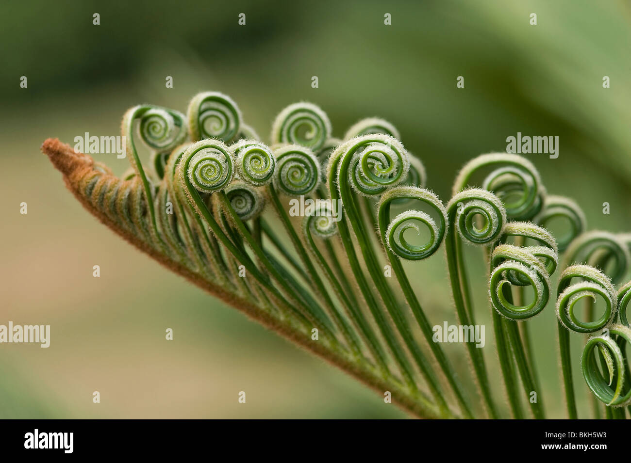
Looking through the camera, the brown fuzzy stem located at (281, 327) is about 16.2 cm away.
